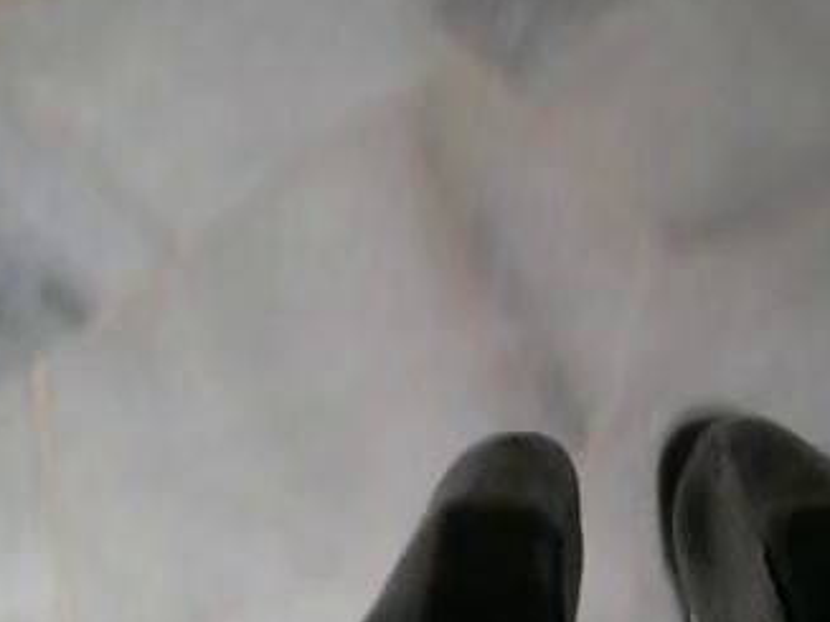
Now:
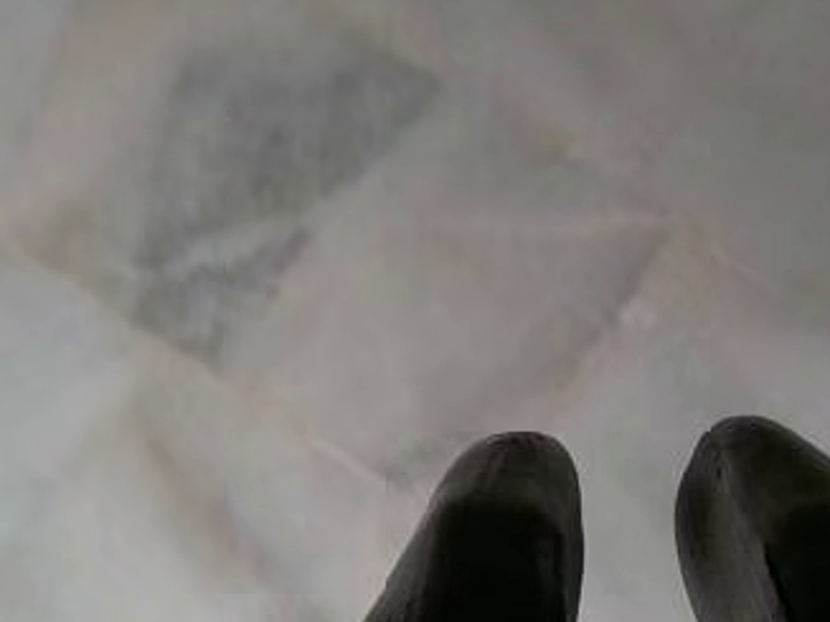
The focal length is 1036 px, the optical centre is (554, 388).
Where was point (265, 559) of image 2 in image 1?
[516, 288]
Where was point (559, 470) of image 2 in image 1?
on the gripper
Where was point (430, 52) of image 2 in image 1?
out of view
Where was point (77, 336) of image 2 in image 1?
[368, 18]
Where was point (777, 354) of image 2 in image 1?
out of view
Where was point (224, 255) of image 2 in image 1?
out of view
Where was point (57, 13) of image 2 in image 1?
out of view
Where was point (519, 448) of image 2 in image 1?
on the gripper
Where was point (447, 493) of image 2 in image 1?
on the gripper
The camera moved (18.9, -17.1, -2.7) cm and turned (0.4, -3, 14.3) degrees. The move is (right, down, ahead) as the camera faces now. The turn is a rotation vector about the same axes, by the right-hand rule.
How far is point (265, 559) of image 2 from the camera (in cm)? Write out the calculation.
Same point in image 1: (516, 288)
Lens distortion: small
With the camera's turn undone = (516, 288) rotated by (-0.4, 3, -14.3) degrees = (547, 301)
Disparity in x = 547 - 265 = 282 px
Pixels from centre = 547 - 554 = -7 px
Depth = (focal length · move right - pixels from centre · move ahead) / disparity = (1036 · 18.9 - (-7) · (-2.7)) / 282 = (19580.4 - 18.9) / 282 = 19561.5 / 282 = 69.4 cm
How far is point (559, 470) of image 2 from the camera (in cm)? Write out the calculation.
Same point in image 1: it moves with the camera, so can't triangulate
Depth ≈ 9.3 cm
